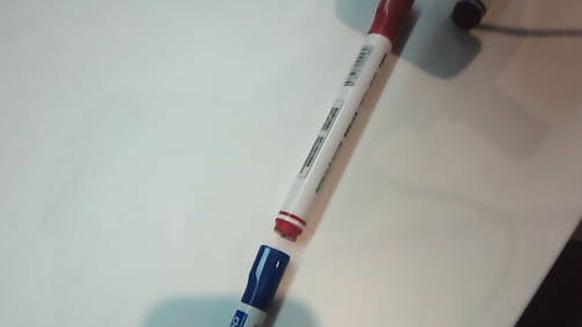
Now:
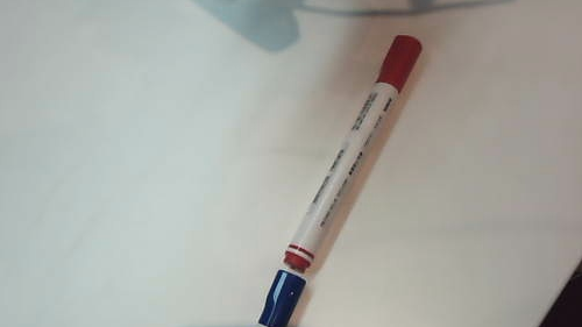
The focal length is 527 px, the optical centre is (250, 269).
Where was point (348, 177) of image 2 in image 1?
[343, 139]
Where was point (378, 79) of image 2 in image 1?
[371, 29]
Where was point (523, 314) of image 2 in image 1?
[522, 284]
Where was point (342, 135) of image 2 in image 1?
[335, 90]
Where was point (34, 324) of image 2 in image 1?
[6, 294]
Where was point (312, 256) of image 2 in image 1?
[304, 223]
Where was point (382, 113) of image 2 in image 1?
[377, 69]
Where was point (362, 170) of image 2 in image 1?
[356, 130]
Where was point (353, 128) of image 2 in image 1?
[346, 83]
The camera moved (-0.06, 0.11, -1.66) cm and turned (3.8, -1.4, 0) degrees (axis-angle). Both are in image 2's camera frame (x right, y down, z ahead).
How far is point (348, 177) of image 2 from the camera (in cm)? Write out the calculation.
Same point in image 1: (343, 139)
Lens distortion: small
With the camera's turn undone = (343, 139) rotated by (-3.8, 1.4, 0) degrees = (355, 175)
Parallax in x = 355 − 348 = 7 px, too small to triangulate
Depth ≈ 28.5 cm
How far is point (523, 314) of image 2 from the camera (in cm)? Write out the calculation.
Same point in image 1: (522, 284)
Lens distortion: small
With the camera's turn undone = (522, 284) rotated by (-3.8, 1.4, 0) degrees = (540, 320)
Parallax in x = 540 − 523 = 17 px
Pixels from centre = 540 − 250 = 290 px
Depth = (focal length × move right − pixels from centre × move ahead) / parallax = (527 × (-0.06) − 290 × (-1.66)) / 17 = (-31.62 − (-481.4)) / 17 = 449.78 / 17 = 26.5 cm
